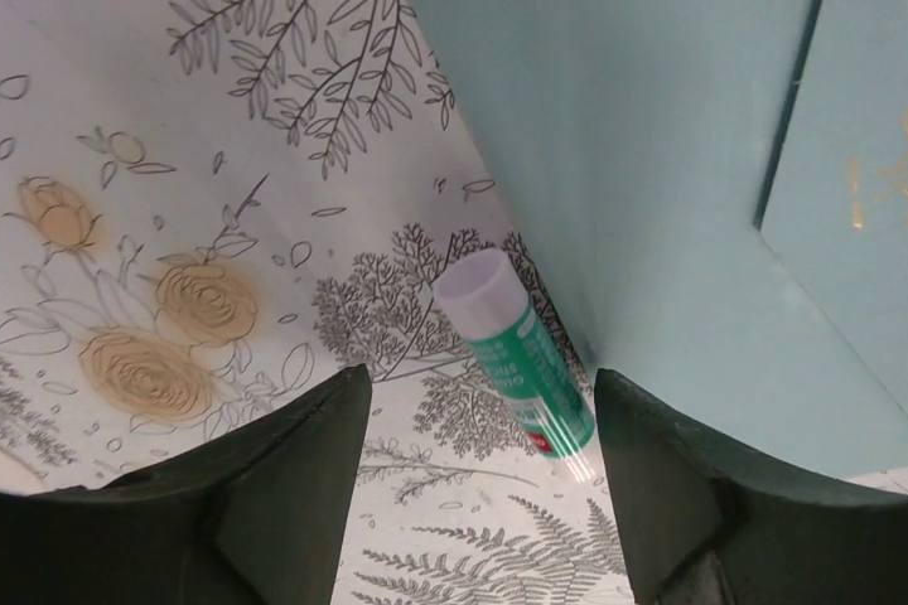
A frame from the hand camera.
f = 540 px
Please compute the straight-line distance between the flowered mat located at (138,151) and the envelope located at (655,177). [inches]
=> roughly 4.6 in
So how far away from us is the envelope in this picture? [inches]
=> It's 4.7 in away.
For a two-finger grasp, how wide is the green-and-white glue stick? [inches]
=> My estimate is 0.7 in.
